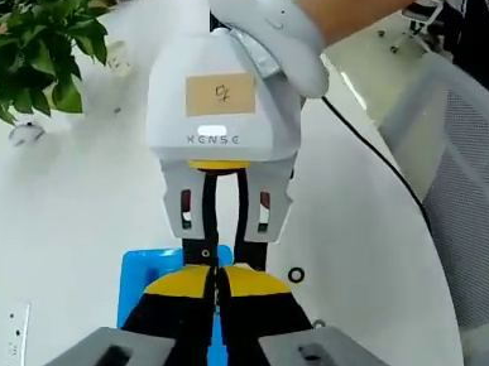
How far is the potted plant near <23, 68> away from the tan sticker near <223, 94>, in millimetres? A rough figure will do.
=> Close to 446 millimeters.
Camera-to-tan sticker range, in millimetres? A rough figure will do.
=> Estimated at 95 millimeters.
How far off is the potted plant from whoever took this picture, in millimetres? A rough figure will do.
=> It's roughly 363 millimeters from the lens.
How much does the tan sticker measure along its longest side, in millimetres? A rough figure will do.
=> Probably 25 millimeters.
